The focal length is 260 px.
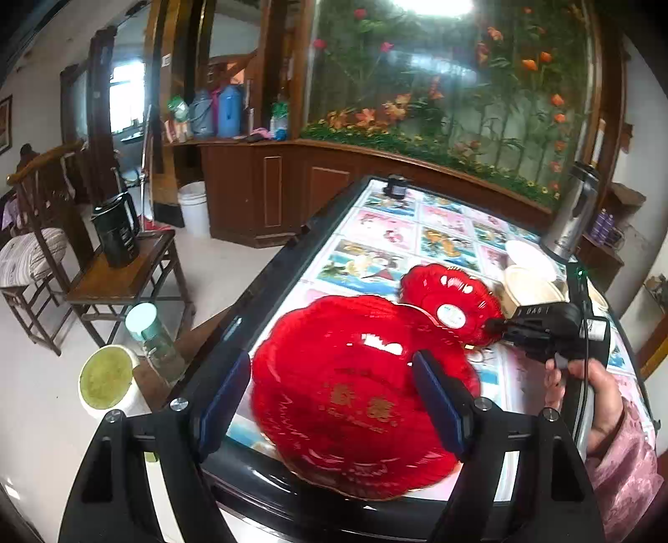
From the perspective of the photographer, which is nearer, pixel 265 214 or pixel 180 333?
pixel 180 333

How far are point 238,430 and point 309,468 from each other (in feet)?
0.28

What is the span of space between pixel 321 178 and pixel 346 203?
3.175 ft

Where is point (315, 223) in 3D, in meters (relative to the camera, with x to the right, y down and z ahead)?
(-0.029, -0.115, 0.490)

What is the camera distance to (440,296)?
0.34 m

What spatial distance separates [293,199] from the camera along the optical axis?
1578 mm

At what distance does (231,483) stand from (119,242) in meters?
0.90

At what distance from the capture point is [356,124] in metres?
1.24

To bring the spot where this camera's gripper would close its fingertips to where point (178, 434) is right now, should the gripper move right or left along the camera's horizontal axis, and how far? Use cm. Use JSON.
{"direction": "left", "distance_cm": 4.5}

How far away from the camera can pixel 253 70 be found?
3.727ft

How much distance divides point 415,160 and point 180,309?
4.862ft

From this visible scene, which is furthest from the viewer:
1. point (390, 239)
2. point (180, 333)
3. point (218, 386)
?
point (180, 333)

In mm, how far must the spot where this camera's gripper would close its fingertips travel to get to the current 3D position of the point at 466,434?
82

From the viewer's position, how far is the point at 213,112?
1275 millimetres

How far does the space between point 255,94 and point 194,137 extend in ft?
1.68

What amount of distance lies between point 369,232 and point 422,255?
0.11 metres

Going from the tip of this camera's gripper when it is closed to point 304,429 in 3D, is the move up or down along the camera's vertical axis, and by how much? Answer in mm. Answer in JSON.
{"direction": "down", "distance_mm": 85}

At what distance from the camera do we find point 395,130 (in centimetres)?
123.4

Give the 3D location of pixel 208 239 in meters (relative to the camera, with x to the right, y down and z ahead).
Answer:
(-0.899, -0.318, 1.731)

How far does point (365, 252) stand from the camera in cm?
42.9

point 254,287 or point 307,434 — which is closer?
point 307,434

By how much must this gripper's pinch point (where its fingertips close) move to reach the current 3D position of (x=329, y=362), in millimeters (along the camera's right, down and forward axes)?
(-2, 44, 119)

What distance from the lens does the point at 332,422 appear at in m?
0.20

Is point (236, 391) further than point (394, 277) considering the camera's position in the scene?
No

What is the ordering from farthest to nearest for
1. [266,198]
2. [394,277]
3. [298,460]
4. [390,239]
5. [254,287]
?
[266,198] > [390,239] > [394,277] > [254,287] > [298,460]

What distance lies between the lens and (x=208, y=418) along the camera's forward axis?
67 millimetres

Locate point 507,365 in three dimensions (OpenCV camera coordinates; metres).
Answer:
(0.229, 0.107, 0.264)
